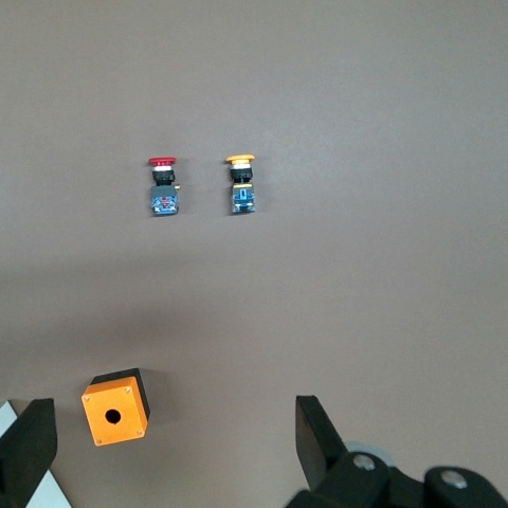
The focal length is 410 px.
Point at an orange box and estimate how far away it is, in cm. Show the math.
Pixel: (113, 399)
Edges: (109, 373), (123, 441)
Span in the image = sqrt((123 - 109)**2 + (441 - 373)**2) = 69 px
True span ~ 9.7 cm
Distance = focal length * true span / span in the image = 410 * 9.7 / 69 = 57.6 cm
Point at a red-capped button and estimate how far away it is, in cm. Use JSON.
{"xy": [159, 161], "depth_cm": 54.9}
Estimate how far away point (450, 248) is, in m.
0.58
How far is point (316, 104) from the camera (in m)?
0.56
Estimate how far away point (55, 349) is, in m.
0.62
